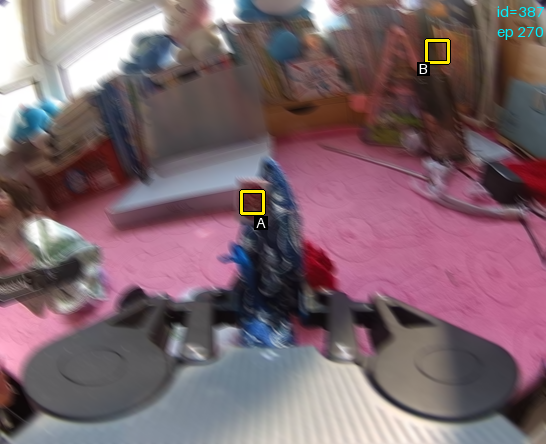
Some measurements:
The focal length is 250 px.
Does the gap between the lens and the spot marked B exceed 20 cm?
Yes.
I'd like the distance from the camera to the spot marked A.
About 10.7 cm.
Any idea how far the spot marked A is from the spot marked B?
About 67.3 cm.
